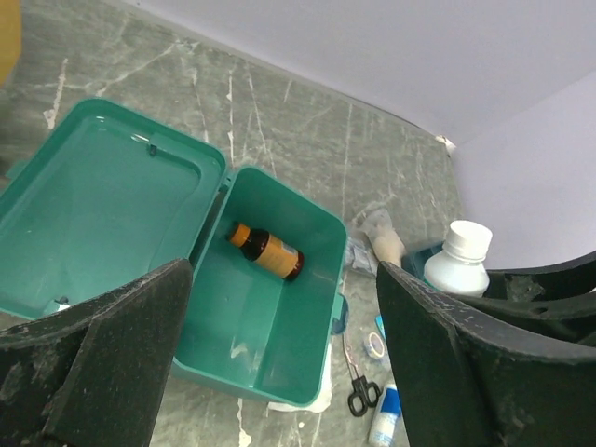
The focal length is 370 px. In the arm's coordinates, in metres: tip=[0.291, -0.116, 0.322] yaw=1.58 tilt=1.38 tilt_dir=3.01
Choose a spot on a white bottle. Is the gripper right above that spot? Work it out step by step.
White bottle: at (456, 270)
Where the gripper would land: (130, 352)
Offset right in the image ≈ 0.151 m
Offset up in the image ≈ 0.038 m
Image right, in the arm's axes = (cos(yaw), sin(yaw)) = (cos(1.58), sin(1.58)) = (-0.009, 1.000)
Image up, in the arm's axes = (-sin(yaw), cos(yaw)) = (-1.000, -0.009)
Move = offset right * image right + offset up * image up = 0.151 * (-0.009, 1.000) + 0.038 * (-1.000, -0.009) = (-0.039, 0.151) m
Target = tip + move = (0.291, -0.116) + (-0.039, 0.151) = (0.252, 0.035) m
Length of the move = sqrt((-0.039)^2 + 0.151^2) = 0.156 m
Lined up (within 0.02 m)? 0.156 >= 0.02, so no
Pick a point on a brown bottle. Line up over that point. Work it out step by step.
Brown bottle: at (259, 246)
Where the gripper would land: (130, 352)
Offset right in the image ≈ 0.119 m
Offset up in the image ≈ 0.134 m
Image right, in the arm's axes = (cos(yaw), sin(yaw)) = (cos(1.58), sin(1.58)) = (-0.009, 1.000)
Image up, in the arm's axes = (-sin(yaw), cos(yaw)) = (-1.000, -0.009)
Move = offset right * image right + offset up * image up = 0.119 * (-0.009, 1.000) + 0.134 * (-1.000, -0.009) = (-0.135, 0.118) m
Target = tip + move = (0.291, -0.116) + (-0.135, 0.118) = (0.156, 0.002) m
Length of the move = sqrt((-0.135)^2 + 0.118^2) = 0.179 m
Lined up already (within 0.02 m)? 0.179 >= 0.02, so no
